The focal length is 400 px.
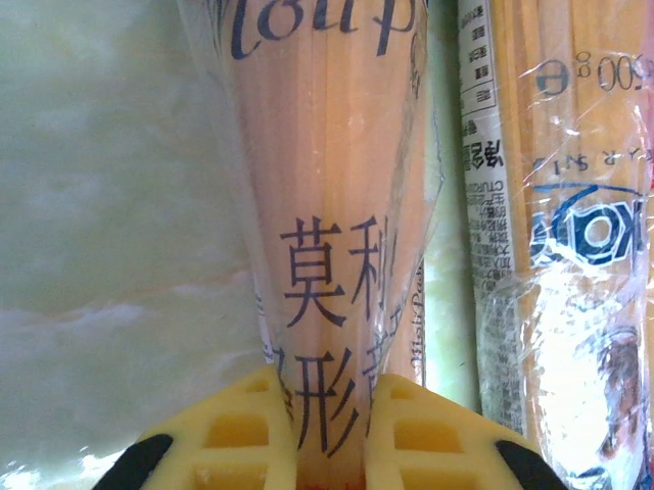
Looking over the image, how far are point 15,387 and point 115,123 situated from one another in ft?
0.224

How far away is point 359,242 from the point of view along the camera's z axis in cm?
6.3

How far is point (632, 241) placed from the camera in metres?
0.116

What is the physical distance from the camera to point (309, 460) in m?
0.065

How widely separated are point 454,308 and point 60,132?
129 mm

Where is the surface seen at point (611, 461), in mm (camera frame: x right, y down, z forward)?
(85, 65, 119)

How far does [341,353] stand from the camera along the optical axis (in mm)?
64

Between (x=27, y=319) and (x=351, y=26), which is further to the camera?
(x=27, y=319)

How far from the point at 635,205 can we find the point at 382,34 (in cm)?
9.9

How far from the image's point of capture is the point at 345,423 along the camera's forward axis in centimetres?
6.5

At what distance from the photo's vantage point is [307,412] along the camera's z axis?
65 millimetres

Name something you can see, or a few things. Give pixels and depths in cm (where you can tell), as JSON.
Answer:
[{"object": "clear-wrapped pack", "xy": [572, 337]}, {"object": "tan pack", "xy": [327, 204], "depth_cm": 6.1}]

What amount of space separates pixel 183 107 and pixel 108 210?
1.29 inches

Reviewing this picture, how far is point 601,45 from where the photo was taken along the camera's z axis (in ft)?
0.350

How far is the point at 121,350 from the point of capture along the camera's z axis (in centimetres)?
10.3

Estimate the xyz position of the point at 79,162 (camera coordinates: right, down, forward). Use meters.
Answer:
(-0.061, -0.020, 0.097)

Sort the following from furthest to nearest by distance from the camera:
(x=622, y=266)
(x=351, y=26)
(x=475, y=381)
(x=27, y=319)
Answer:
(x=475, y=381), (x=622, y=266), (x=27, y=319), (x=351, y=26)

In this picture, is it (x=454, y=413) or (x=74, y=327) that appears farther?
(x=74, y=327)
